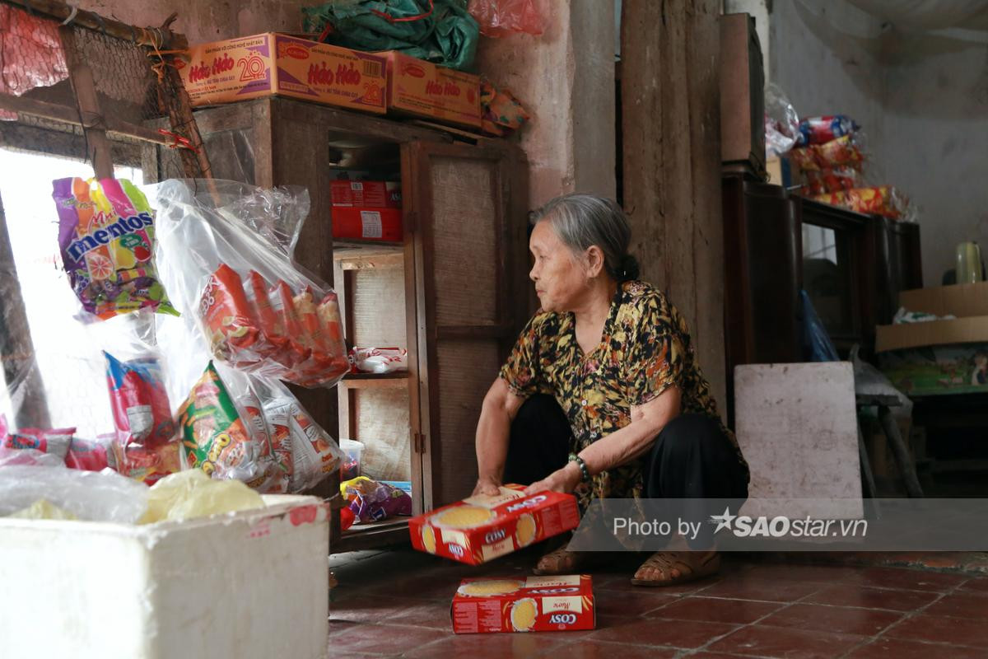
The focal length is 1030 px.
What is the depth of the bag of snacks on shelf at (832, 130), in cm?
553.9
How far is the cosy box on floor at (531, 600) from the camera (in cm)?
229.3
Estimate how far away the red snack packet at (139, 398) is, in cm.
214.5
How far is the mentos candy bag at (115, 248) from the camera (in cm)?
218.8
